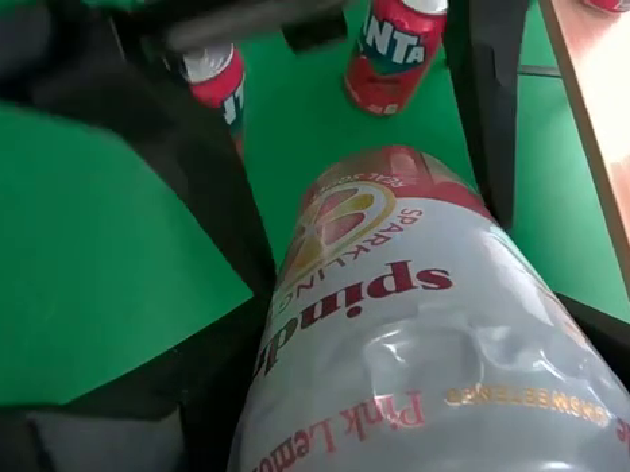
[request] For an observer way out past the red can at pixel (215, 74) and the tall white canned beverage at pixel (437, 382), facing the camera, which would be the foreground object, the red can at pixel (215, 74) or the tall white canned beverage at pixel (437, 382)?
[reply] the red can
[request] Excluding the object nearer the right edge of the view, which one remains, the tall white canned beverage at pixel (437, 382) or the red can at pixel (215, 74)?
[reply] the red can
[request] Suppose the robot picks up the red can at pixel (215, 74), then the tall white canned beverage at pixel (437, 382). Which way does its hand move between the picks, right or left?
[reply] right
